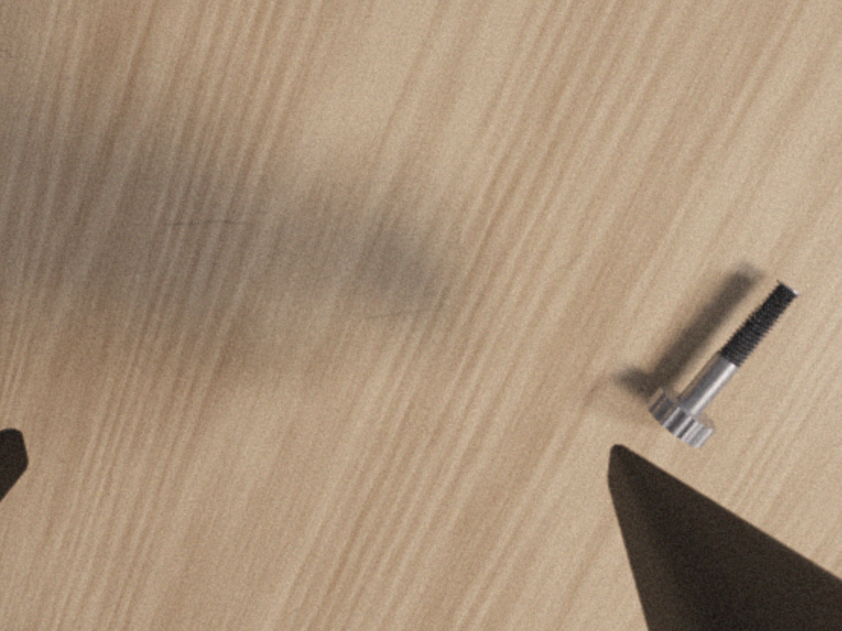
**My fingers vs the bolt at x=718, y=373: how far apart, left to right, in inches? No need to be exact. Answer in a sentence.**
Measured sideways from the fingers, the position of the bolt at x=718, y=373 is 3 inches right.

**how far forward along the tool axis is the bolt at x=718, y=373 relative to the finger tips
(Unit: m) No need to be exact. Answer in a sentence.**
For the fingertips to be even with the bolt at x=718, y=373, the arm must advance 0.03 metres.

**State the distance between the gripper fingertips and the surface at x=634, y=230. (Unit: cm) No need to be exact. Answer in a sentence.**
The gap between the jaw tips and the surface at x=634, y=230 is about 8 centimetres.

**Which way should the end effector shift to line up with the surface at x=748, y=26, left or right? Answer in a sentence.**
In the photo, the surface at x=748, y=26 is found to the right of the gripper.

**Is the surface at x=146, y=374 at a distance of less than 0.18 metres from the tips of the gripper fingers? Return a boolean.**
True

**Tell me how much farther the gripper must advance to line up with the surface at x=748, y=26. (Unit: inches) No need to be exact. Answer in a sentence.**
Projected onto the approach axis, the distance from the fingertips to the surface at x=748, y=26 comes to 2 inches.

